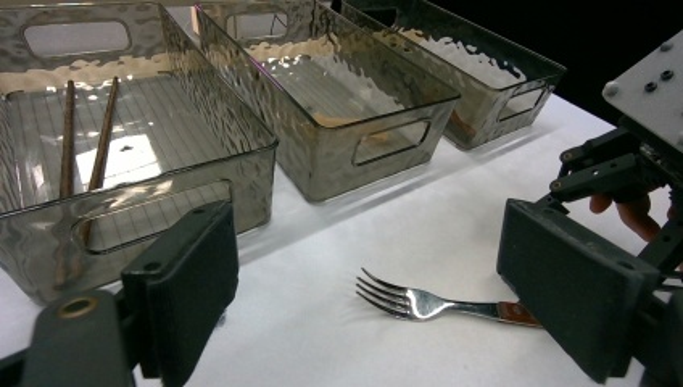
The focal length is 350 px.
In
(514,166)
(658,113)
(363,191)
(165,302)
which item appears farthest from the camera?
(514,166)

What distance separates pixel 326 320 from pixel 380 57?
282 mm

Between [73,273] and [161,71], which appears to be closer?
[73,273]

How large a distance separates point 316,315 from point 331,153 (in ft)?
0.370

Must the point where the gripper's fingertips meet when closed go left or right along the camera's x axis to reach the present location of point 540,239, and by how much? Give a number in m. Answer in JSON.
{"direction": "right", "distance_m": 0.034}

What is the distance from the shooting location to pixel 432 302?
9.49 inches

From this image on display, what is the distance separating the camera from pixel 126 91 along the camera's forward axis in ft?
1.183

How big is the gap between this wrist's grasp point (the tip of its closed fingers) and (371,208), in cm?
18.8

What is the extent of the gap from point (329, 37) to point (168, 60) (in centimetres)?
19.3

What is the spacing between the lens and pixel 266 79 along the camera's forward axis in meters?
0.282

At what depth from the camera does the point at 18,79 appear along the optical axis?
32.8cm

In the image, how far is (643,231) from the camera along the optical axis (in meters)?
0.243

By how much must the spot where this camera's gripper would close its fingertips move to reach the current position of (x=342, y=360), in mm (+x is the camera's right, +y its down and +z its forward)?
(-9, 92, 92)

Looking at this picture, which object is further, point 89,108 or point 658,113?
point 89,108

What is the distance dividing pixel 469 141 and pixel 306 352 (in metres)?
0.280

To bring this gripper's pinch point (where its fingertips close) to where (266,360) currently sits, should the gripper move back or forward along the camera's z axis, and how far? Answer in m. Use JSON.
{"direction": "forward", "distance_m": 0.085}

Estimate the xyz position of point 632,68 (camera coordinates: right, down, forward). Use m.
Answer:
(0.146, -0.062, 0.173)

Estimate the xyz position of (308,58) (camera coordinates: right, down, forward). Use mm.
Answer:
(-44, -188, 488)

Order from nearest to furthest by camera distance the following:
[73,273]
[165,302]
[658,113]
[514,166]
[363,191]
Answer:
[165,302] → [658,113] → [73,273] → [363,191] → [514,166]

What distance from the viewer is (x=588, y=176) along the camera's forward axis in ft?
0.724

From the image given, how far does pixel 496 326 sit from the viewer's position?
0.236 metres

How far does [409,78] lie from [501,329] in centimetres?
24.3

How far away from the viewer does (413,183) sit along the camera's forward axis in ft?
1.094

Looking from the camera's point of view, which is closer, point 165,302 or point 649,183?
point 165,302

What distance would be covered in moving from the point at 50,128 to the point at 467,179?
0.388 m

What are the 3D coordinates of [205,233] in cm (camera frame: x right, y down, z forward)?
(-3.0, 0.9, 7.7)

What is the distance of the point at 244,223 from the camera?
0.821 ft
